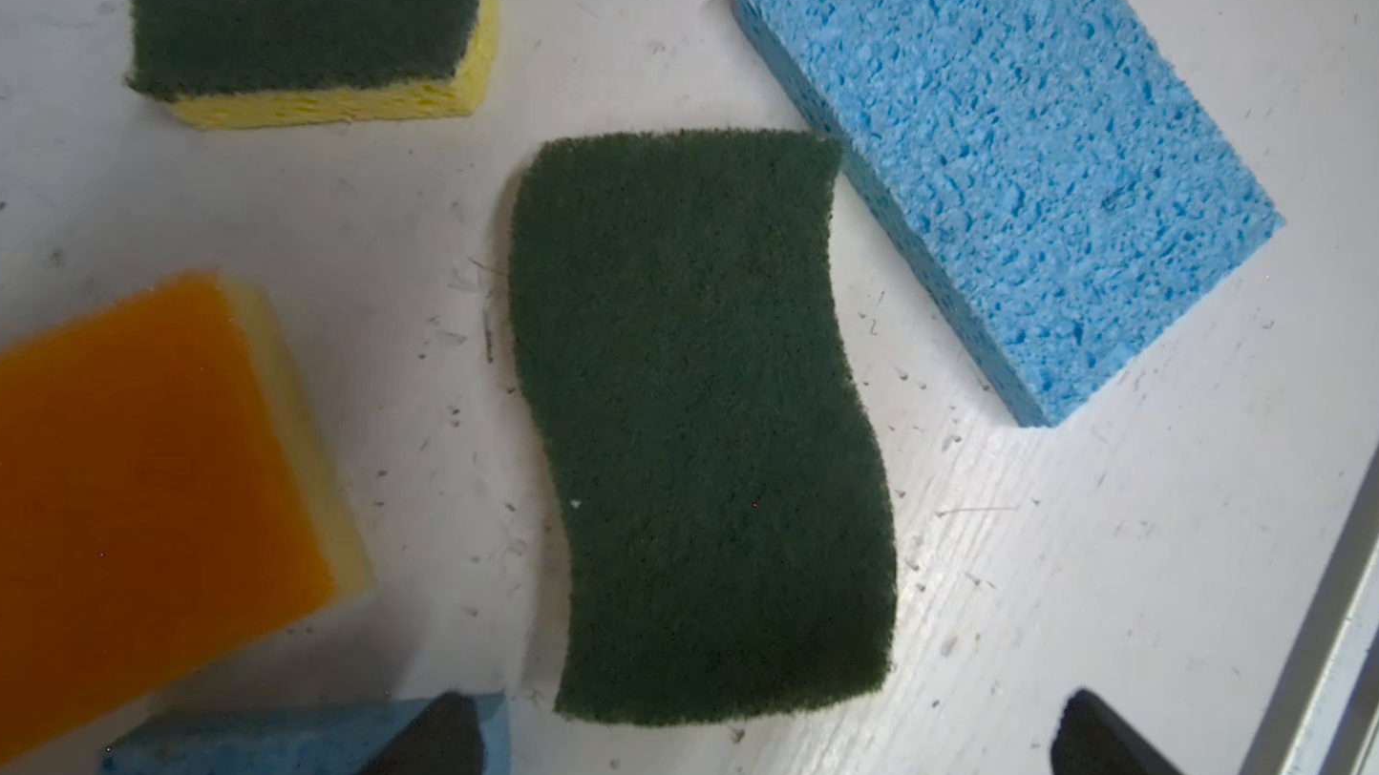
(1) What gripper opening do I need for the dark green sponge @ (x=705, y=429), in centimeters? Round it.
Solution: Close to 6 cm.
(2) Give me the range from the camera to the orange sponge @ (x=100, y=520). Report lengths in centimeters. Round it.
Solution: 12 cm, roughly.
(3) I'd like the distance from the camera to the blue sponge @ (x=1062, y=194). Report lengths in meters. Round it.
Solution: 0.15 m.
